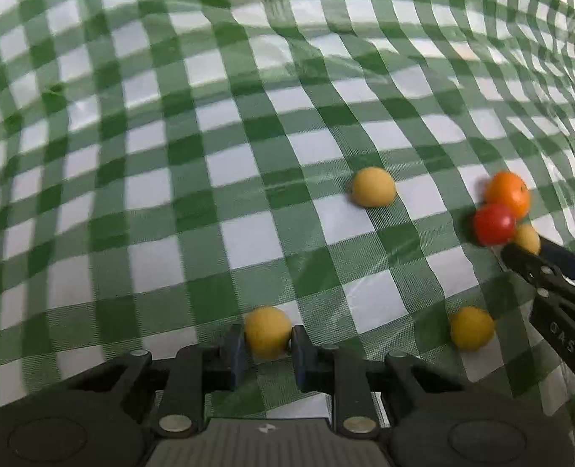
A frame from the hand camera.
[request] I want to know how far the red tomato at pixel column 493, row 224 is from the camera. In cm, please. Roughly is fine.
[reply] That's 18 cm.
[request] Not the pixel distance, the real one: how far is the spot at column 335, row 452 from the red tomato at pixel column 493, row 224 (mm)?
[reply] Best guess: 191 mm.
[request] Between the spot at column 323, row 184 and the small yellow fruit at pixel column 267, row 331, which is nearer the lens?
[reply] The nearer one is the small yellow fruit at pixel column 267, row 331.
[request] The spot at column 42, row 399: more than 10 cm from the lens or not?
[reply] No
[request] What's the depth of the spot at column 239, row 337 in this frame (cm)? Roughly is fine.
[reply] Estimated at 12 cm.
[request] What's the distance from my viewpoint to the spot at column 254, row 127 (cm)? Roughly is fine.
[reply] It's roughly 23 cm from the lens.
